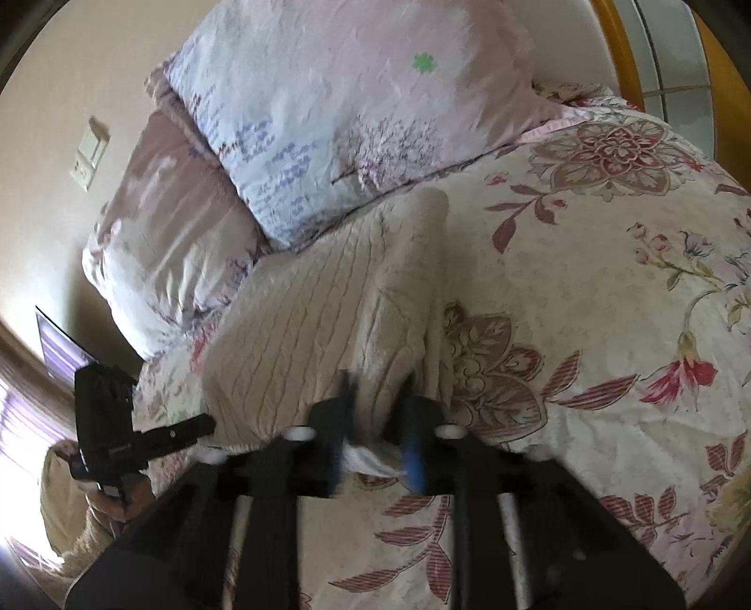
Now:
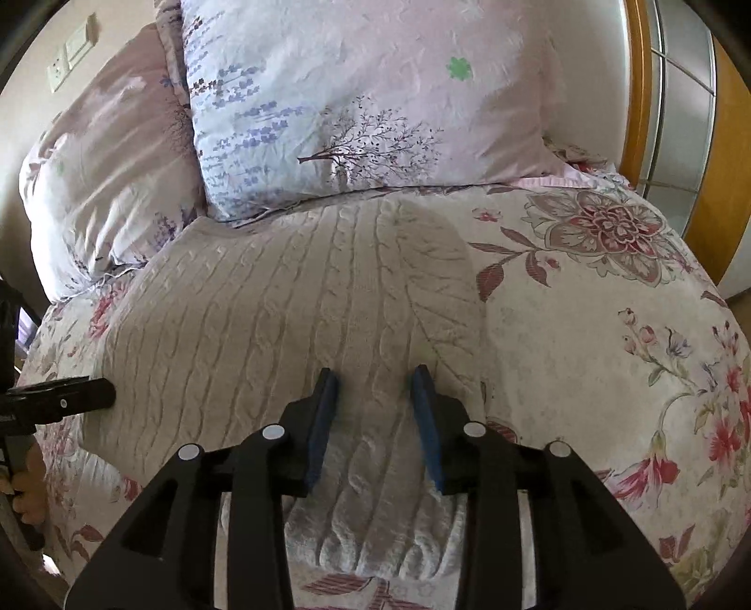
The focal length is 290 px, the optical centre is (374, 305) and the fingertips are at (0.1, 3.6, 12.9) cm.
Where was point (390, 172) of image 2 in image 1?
[407, 169]
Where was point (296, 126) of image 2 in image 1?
[317, 157]
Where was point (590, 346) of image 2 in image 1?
[601, 267]
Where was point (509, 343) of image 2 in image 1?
[526, 281]
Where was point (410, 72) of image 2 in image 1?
[387, 82]
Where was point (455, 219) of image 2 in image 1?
[470, 192]
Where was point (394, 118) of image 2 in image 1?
[392, 124]
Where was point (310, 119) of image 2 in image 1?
[326, 148]
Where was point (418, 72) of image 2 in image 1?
[393, 79]
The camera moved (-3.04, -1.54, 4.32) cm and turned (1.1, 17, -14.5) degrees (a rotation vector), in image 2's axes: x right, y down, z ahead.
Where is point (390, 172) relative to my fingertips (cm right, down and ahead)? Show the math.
Match in image 1: (407, 169)
Lens distortion: too large to triangulate
Estimated depth ≈ 26.7 cm
Right of the camera ≈ 1.5 cm
Down from the camera ≈ -13.2 cm
From the fingertips = (right, down, depth) - fingertips = (1.5, -13.2, 26.7) - (0.1, 3.6, 12.9) = (1.4, -16.8, 13.8) cm
Between the fingers? no
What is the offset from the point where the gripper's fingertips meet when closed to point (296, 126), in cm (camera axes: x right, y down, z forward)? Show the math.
Match in image 1: (317, 157)
Lens distortion: too large to triangulate
Estimated depth ≈ 22.9 cm
Right of the camera ≈ -7.4 cm
Down from the camera ≈ -16.9 cm
From the fingertips = (right, down, depth) - fingertips = (-7.4, -16.9, 22.9) - (0.1, 3.6, 12.9) = (-7.5, -20.5, 10.0) cm
Between the fingers? no
